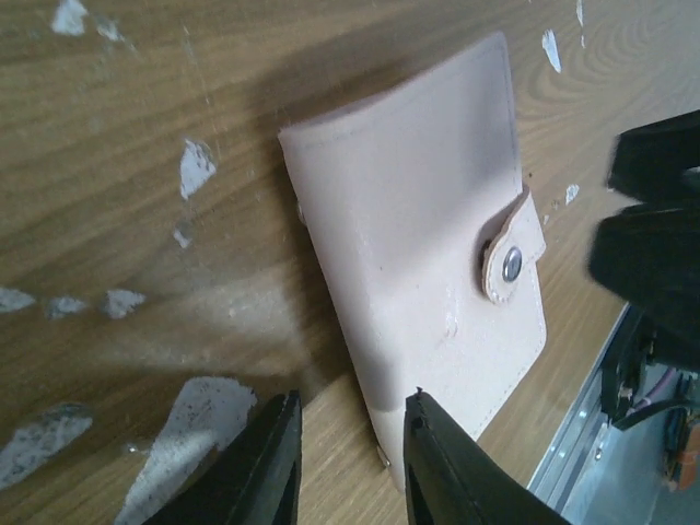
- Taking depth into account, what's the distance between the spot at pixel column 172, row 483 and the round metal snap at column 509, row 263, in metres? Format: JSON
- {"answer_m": 0.096}
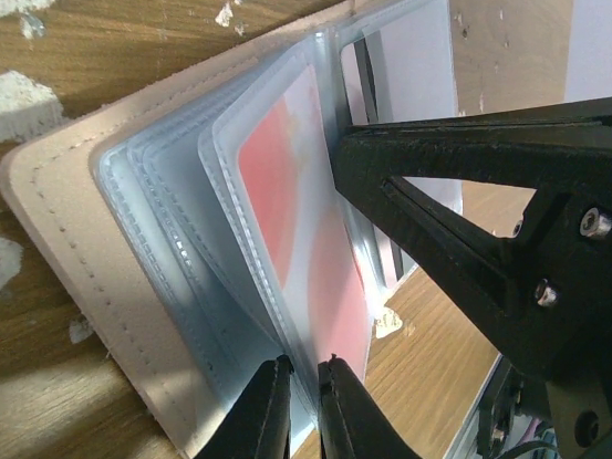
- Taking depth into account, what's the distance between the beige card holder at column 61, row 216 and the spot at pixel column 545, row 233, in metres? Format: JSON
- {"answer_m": 0.114}
